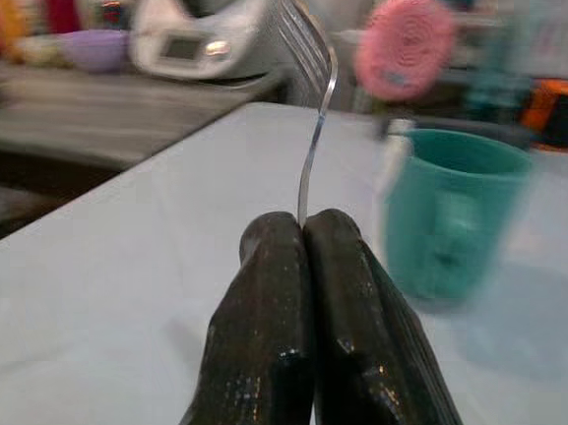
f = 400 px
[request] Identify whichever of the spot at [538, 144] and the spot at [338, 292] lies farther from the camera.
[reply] spot at [538, 144]
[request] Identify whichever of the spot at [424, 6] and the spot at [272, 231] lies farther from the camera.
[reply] spot at [424, 6]
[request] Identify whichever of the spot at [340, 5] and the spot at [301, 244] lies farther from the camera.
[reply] spot at [340, 5]
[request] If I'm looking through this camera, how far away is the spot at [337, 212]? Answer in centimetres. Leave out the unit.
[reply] 9.5
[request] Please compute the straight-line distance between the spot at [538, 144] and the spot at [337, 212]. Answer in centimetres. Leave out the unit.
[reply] 55.5
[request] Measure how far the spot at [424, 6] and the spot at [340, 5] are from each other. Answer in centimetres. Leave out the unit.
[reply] 45.8
